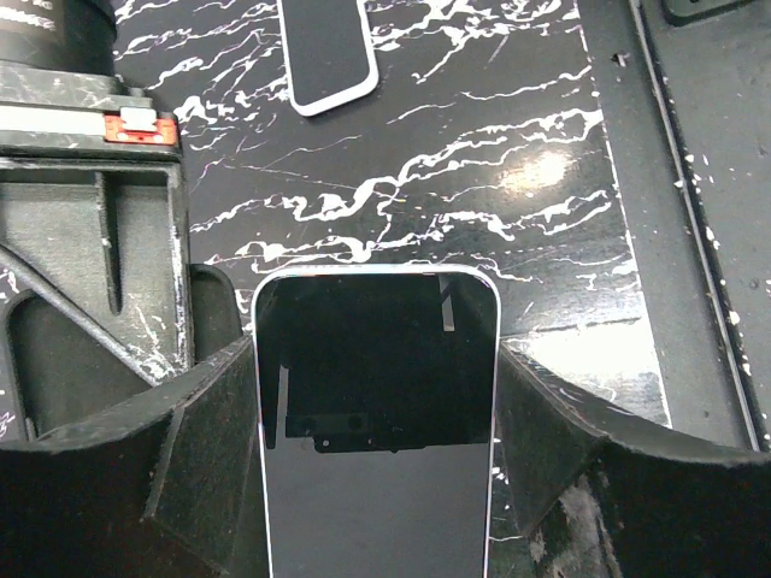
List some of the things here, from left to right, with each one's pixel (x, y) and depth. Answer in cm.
1. black cylindrical container: [64, 35]; 14.6 cm
2. black smartphone: [330, 62]; 38.5 cm
3. black smartphone: [377, 383]; 14.5 cm

